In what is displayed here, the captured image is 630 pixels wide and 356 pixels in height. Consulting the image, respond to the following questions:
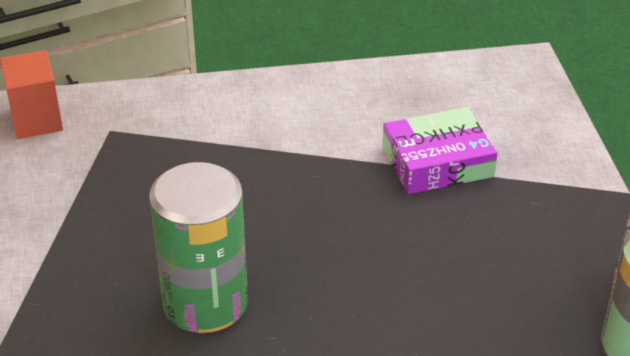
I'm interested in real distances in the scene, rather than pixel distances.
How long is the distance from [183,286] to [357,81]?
1.182 feet

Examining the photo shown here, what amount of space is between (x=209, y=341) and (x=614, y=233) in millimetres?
351

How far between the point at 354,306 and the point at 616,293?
202mm

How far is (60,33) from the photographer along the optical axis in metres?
2.02

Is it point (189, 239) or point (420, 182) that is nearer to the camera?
point (189, 239)

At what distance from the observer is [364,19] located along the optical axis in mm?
2589

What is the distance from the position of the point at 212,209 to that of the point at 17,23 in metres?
1.17

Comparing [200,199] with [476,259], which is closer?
[200,199]

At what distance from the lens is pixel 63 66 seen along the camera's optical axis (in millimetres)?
2102

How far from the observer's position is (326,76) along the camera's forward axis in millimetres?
1148

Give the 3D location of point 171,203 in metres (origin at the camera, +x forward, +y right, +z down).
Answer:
(0.824, -0.101, 0.018)

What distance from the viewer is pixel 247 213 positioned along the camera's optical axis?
995 mm

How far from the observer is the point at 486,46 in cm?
251.2

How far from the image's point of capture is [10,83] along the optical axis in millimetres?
1038

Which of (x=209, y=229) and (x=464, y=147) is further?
(x=464, y=147)

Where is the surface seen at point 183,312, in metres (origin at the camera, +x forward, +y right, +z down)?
(0.877, -0.099, 0.101)

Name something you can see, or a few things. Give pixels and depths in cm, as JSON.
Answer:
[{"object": "can", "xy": [200, 246], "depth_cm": 82.9}, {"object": "block", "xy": [31, 94], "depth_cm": 104.5}]

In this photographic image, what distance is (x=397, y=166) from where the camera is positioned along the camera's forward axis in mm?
1029
